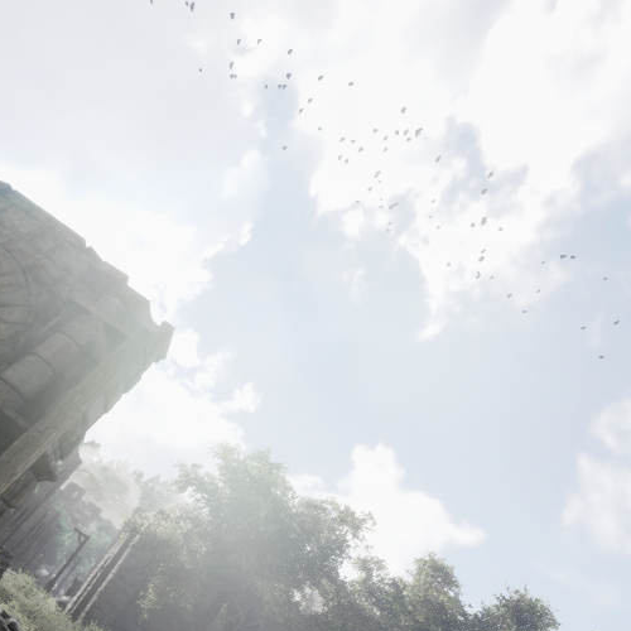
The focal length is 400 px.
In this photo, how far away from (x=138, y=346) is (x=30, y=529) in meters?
68.4

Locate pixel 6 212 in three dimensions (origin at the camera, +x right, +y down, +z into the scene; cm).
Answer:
(-707, -236, 880)

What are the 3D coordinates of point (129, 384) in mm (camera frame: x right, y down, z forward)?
(-4684, 1692, 9935)

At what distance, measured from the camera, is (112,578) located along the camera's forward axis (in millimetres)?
19140

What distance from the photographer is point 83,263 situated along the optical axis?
8898mm

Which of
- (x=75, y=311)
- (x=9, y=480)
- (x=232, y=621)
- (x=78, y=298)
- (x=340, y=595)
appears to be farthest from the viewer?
(x=340, y=595)

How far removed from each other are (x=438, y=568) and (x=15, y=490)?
1240 centimetres

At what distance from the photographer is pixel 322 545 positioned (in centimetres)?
1489

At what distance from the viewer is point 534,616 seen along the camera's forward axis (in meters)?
12.2

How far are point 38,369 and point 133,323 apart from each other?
202 centimetres

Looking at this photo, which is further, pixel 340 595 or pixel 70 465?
pixel 70 465

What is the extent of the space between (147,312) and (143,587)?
697 inches

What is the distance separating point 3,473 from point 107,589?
1867 centimetres

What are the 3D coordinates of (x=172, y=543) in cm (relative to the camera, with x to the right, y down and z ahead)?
(-496, 775, 1388)

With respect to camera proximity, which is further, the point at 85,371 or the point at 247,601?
the point at 247,601

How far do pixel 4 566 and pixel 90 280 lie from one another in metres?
10.5

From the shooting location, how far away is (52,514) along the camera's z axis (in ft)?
196

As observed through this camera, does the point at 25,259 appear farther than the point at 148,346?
Yes

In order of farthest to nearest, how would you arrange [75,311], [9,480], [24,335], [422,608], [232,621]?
[232,621], [422,608], [75,311], [24,335], [9,480]

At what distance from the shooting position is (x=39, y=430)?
5.24 metres

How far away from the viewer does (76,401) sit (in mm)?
5599

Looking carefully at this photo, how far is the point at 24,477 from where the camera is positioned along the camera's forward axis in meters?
7.61

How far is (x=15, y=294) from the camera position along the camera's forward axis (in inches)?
311
